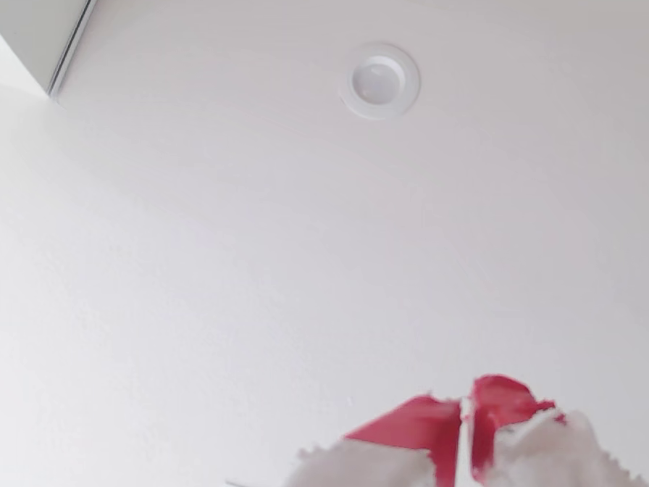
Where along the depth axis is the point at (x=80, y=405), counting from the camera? 65.0 centimeters
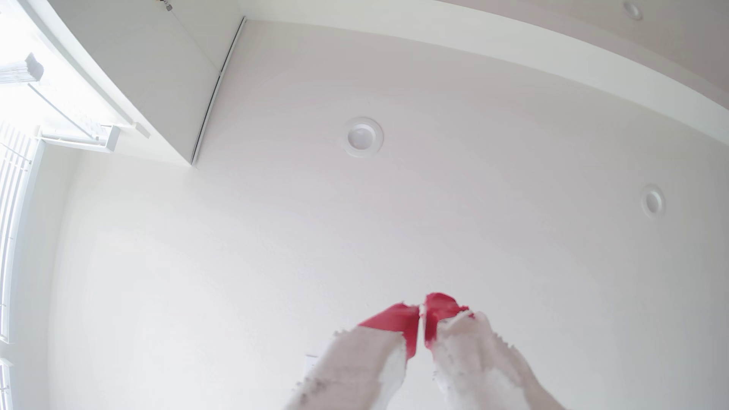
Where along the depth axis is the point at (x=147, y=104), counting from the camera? 48.1 centimeters
